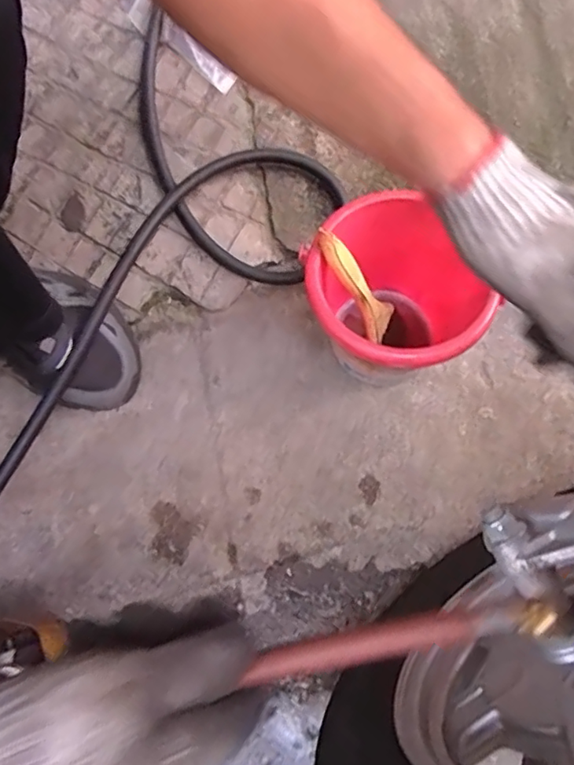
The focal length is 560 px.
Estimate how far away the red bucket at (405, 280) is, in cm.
48.7
